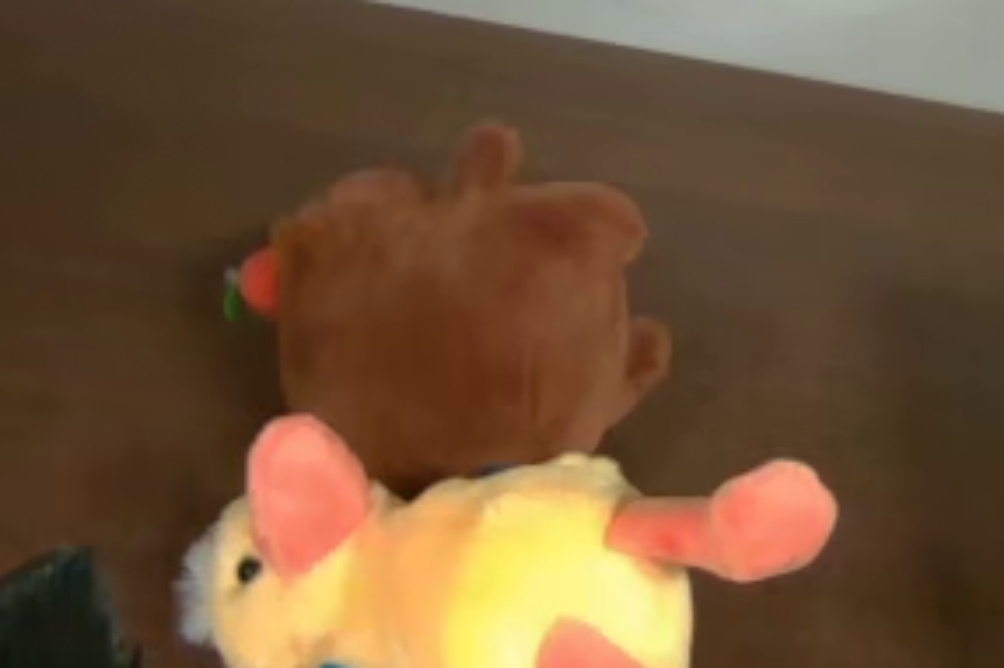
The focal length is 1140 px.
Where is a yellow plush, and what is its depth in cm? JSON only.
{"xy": [467, 613], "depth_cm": 22.0}
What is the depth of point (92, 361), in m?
0.35
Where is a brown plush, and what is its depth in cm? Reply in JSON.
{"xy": [467, 347], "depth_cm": 28.9}
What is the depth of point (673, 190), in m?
0.50
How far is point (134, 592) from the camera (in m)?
0.28
